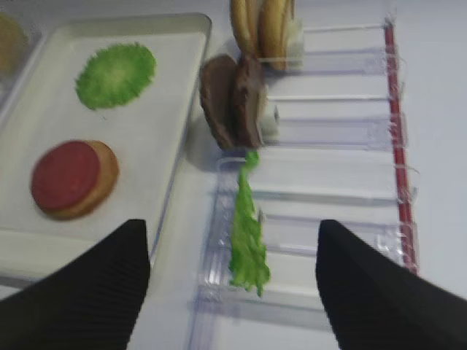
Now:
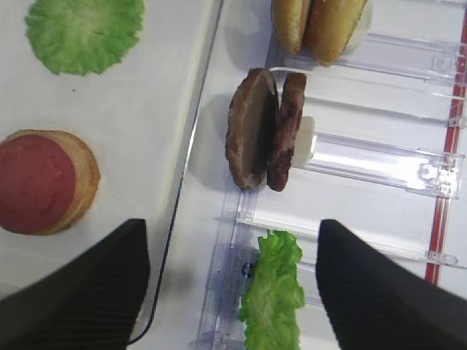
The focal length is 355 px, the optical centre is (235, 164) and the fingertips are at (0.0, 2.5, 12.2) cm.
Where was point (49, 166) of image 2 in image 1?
[81, 160]
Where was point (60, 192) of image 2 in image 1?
[87, 176]
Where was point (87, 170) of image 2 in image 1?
[109, 162]
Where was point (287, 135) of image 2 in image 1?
[240, 79]
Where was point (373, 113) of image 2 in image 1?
[326, 102]
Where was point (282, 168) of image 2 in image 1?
[239, 100]
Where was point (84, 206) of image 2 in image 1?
[105, 189]
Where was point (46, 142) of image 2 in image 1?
[81, 145]
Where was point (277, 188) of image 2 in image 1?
[242, 127]
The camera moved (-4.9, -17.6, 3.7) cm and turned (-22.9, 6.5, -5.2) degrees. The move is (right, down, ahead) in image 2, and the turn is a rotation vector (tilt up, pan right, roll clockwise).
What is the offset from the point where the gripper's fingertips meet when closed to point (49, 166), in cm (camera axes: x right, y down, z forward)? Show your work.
Match in image 1: (81, 160)
Lens distortion: small
With the camera's turn undone = (81, 160) rotated by (22.9, -6.5, 5.2) degrees = (19, -15)
Parallax in y = -15 - 166 = -181 px
Pixels from centre = -15 - 164 = -179 px
Depth = (focal length * move down - pixels from centre * move ahead) / parallax = (355 * (-17.6) - (-179) * 3.7) / (-181) = (-6248 - (-662.3)) / (-181) = -5585.7 / (-181) = 30.9 cm
Right of the camera ~ -16.0 cm
Down from the camera ~ 0.2 cm
Offset = (right, down, depth) - fingertips = (-16.0, 0.2, 30.9) - (0.0, 2.5, 12.2) = (-16.0, -2.3, 18.7) cm
Is that point where the fingertips would close? no
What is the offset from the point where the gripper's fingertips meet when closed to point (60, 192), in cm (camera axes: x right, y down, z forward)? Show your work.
Match in image 1: (87, 176)
Lens distortion: small
With the camera's turn undone = (87, 176) rotated by (22.9, -6.5, 5.2) degrees = (29, 6)
Parallax in y = 6 - 192 = -186 px
Pixels from centre = 6 - 164 = -158 px
Depth = (focal length * move down - pixels from centre * move ahead) / parallax = (355 * (-17.6) - (-158) * 3.7) / (-186) = (-6248 - (-584.6)) / (-186) = -5663.4 / (-186) = 30.4 cm
Right of the camera ~ -14.8 cm
Down from the camera ~ 2.4 cm
Offset = (right, down, depth) - fingertips = (-14.8, 2.4, 30.4) - (0.0, 2.5, 12.2) = (-14.8, -0.1, 18.2) cm
Is that point where the fingertips would close? no
